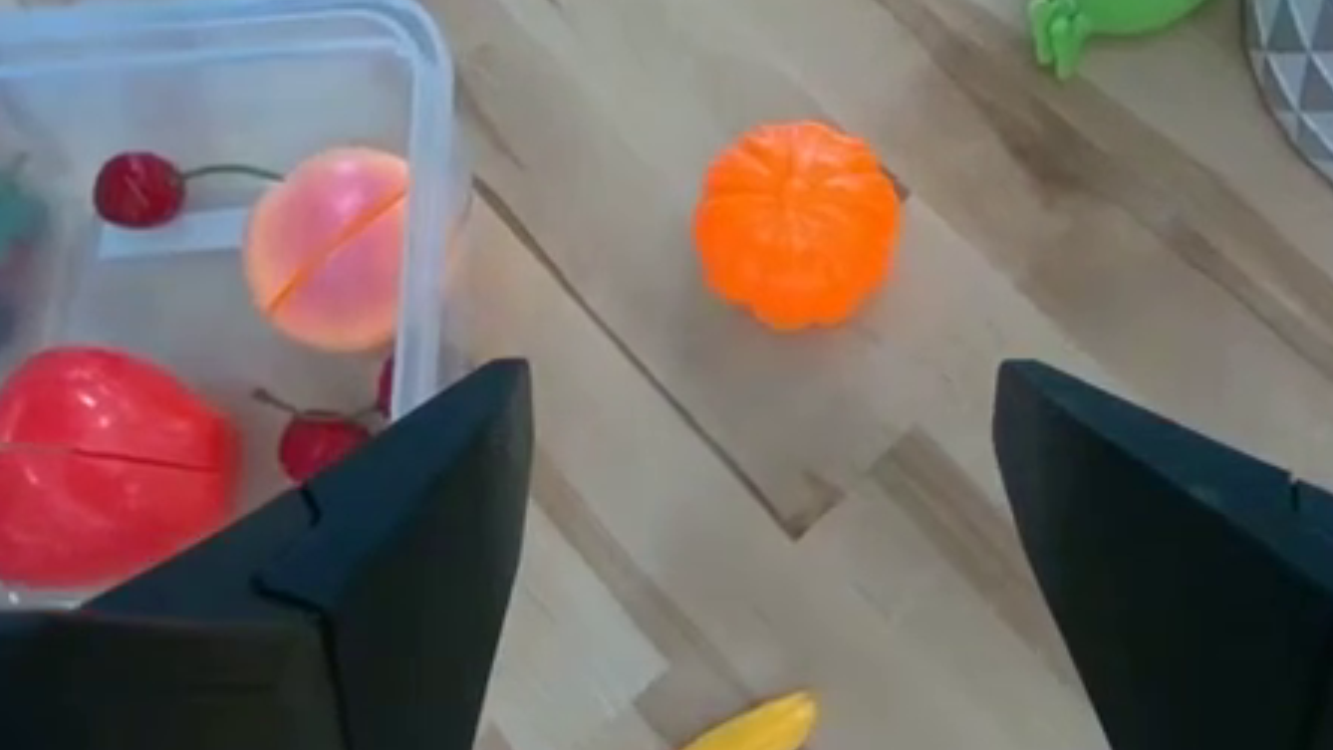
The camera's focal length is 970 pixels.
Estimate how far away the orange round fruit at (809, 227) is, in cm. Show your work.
Physical size ≈ 5.2 cm
Opposite edges: (691, 227), (901, 227)
Apparent size = 901 - 691 = 210 px
Distance from the camera = focal length × physical size / apparent size = 970 × 5.2 / 210 = 24.0 cm
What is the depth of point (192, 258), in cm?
29.1
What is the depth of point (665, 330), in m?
0.27
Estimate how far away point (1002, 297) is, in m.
0.26
